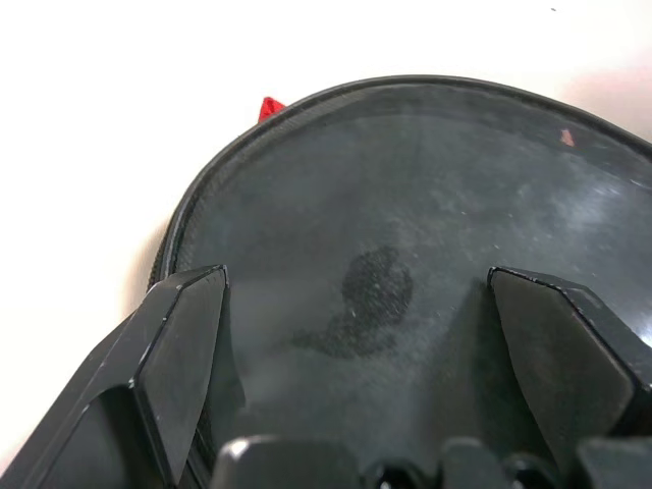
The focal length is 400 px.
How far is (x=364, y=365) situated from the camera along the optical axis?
0.315 ft

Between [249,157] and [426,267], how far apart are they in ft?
0.21

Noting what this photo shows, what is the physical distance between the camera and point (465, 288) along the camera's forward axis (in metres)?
0.11

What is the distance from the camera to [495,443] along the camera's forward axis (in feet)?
0.29

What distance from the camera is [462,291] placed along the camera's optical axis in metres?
0.11

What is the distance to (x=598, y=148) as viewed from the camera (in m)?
0.14

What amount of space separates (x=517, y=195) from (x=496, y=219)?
0.043 feet

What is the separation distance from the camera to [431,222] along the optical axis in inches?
4.64

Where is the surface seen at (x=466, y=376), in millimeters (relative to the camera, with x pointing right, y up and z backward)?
(33, -31, -95)

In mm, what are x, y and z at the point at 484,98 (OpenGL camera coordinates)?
(59, 55, -148)

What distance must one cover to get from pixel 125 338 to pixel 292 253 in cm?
5.4

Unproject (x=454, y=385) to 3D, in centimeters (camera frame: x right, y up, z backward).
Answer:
(3.0, -3.3, -9.4)

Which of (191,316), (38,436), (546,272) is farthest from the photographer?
(546,272)

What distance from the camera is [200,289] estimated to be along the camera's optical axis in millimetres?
85

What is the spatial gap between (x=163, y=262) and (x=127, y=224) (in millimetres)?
36

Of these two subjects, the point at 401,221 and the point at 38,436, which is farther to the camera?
the point at 401,221

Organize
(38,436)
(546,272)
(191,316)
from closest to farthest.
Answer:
(38,436) < (191,316) < (546,272)

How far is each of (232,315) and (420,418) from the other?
0.05m

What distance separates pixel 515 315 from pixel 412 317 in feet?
0.08

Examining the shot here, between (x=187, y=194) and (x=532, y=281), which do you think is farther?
(x=187, y=194)

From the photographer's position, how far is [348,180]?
125 mm

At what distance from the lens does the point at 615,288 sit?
4.25 inches

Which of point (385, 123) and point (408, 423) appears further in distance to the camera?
point (385, 123)
